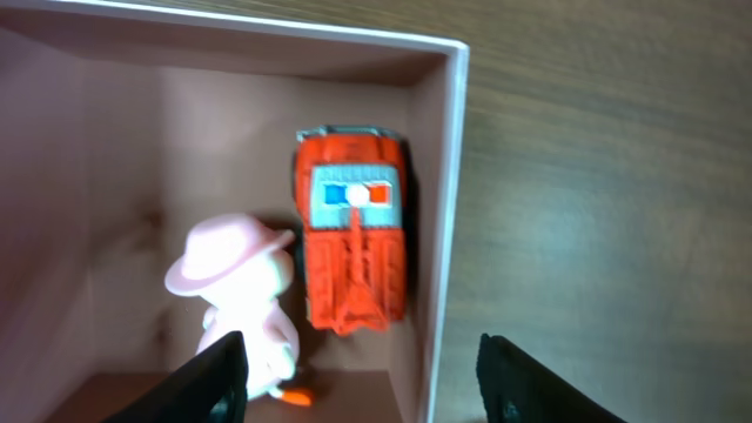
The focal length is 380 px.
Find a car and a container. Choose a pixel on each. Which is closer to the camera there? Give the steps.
Car: at (348, 162), depth ≈ 17.9 cm
Container: at (160, 99), depth ≈ 21.6 cm
Comparison: 17.9 < 21.6
Closer: car
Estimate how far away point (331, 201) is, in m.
0.168
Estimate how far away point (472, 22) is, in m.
0.235
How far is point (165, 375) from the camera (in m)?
0.236
